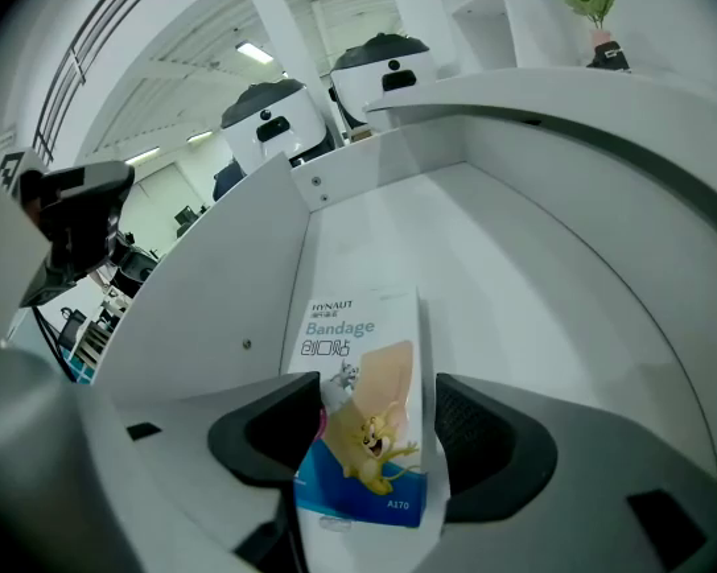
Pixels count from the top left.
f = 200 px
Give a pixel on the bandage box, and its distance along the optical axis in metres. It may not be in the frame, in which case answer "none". <350, 336>, 0.124 m
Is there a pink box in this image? no
